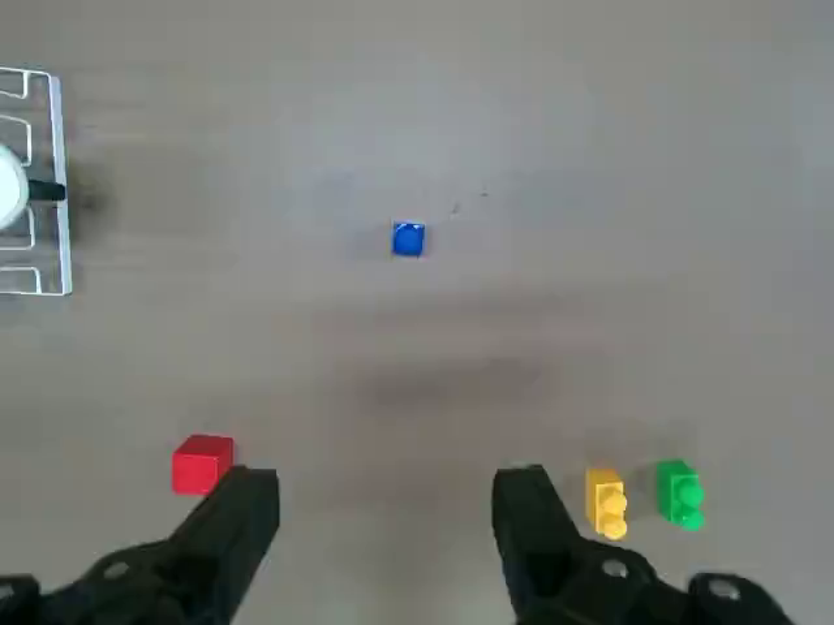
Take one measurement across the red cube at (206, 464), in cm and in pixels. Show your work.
Real size ≈ 6.2 cm
Opposite edges: (172, 464), (232, 464)
Size in pixels = 232 - 172 = 60 px
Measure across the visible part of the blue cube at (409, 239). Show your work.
Real size ≈ 3.4 cm
Opposite edges: (409, 222), (409, 255)
Size in pixels = 255 - 222 = 33 px
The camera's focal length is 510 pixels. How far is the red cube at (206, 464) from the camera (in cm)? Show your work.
Depth = focal length · real size / size in pixels = 510 · 6.2 / 60 = 52.7 cm
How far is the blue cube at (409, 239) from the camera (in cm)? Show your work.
Depth = focal length · real size / size in pixels = 510 · 3.4 / 33 = 52.5 cm
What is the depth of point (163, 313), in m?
0.56
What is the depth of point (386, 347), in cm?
56.9
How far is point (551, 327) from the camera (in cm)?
56.8
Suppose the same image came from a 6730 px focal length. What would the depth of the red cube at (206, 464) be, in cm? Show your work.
Depth = focal length · real size / size in pixels = 6730 · 6.2 / 60 = 695.4 cm
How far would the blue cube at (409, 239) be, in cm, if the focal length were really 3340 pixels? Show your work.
Depth = focal length · real size / size in pixels = 3340 · 3.4 / 33 = 344.1 cm
